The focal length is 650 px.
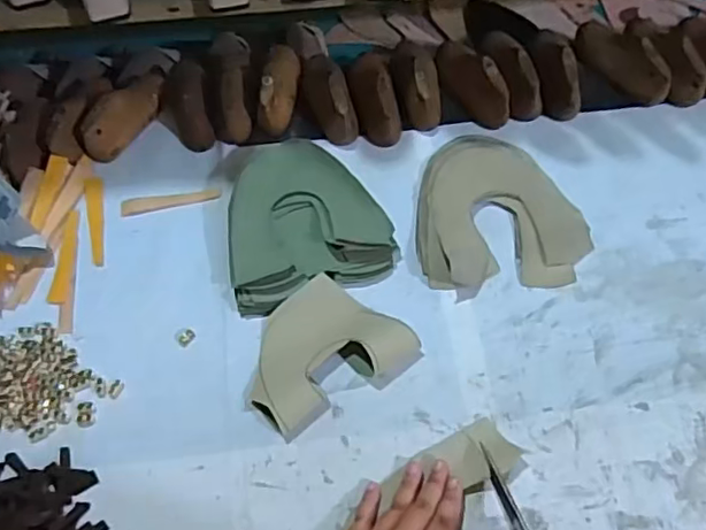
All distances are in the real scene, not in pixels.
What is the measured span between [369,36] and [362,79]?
0.324m

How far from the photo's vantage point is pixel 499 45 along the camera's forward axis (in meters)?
0.788

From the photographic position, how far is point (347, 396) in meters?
0.616

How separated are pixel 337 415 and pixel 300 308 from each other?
0.113 metres

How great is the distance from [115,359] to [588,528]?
1.519 ft

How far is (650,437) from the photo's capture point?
1.946ft

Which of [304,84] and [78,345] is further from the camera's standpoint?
[304,84]

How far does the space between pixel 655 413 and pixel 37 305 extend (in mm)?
621

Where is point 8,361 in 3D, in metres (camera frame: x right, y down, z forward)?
(-0.348, 0.098, 0.640)

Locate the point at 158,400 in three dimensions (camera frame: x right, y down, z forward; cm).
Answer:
(-18.9, 13.2, 61.9)

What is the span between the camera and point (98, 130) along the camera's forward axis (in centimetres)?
75.0

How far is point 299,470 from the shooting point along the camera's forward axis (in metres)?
0.579

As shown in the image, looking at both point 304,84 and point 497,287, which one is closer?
point 497,287

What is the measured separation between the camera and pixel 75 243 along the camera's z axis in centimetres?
71.0

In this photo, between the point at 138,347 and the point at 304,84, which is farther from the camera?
the point at 304,84

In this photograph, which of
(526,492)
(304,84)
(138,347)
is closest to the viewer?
(526,492)

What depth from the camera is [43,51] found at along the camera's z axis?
106.3cm

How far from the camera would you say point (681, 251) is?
0.686m

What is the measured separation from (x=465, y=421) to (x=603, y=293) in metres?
0.200

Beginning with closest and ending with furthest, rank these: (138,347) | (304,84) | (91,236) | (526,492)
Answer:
1. (526,492)
2. (138,347)
3. (91,236)
4. (304,84)

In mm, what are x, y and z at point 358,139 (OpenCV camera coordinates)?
(5, -147, 770)

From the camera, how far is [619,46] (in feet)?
2.547

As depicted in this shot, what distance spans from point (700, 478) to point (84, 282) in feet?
2.045
